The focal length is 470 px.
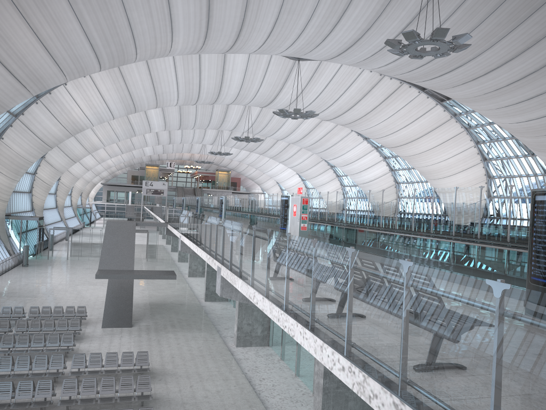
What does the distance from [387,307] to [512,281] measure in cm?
598

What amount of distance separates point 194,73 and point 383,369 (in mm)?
40149

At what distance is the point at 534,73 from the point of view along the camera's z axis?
30929 millimetres

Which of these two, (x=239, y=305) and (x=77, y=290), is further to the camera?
(x=77, y=290)

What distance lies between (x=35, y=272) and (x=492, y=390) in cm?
4128

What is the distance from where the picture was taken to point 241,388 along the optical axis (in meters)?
16.5

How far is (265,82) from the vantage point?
4392cm

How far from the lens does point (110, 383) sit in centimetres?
1449

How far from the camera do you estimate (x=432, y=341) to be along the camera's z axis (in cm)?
328

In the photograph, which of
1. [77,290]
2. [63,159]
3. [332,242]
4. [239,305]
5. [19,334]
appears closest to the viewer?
[332,242]

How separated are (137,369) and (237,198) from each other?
23.8m

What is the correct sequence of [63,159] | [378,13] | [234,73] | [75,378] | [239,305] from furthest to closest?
[63,159] > [234,73] > [378,13] > [239,305] > [75,378]

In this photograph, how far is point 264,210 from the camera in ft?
102

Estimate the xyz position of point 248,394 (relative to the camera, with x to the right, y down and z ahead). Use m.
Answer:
(-0.84, 6.41, 15.98)

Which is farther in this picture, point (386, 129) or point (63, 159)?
point (63, 159)

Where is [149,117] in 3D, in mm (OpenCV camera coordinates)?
(-15464, -10875, 58982)

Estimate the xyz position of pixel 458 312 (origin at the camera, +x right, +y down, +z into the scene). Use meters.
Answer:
(1.19, 0.69, 3.04)

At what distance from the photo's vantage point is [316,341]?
5304 millimetres

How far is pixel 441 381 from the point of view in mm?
3161

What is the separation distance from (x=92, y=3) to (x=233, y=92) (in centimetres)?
2361

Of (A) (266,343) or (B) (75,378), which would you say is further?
(A) (266,343)

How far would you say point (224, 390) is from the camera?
16234 millimetres

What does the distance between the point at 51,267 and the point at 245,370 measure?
29.1 meters
